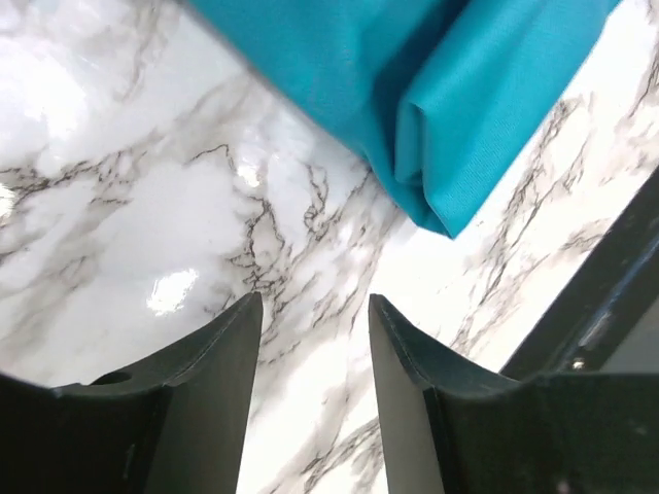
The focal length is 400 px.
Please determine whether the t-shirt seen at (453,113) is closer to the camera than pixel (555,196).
yes

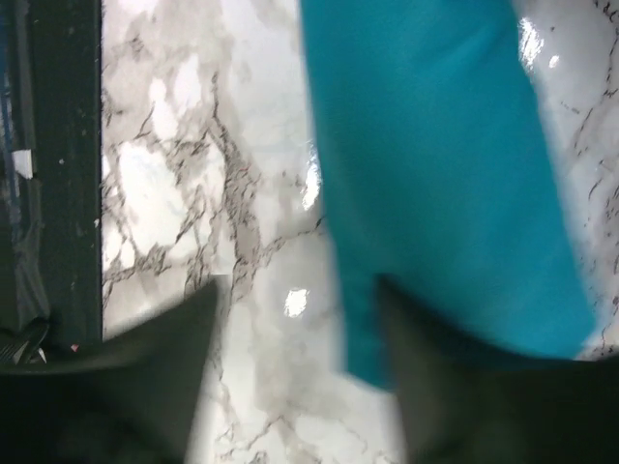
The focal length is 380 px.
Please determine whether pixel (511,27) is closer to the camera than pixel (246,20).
yes

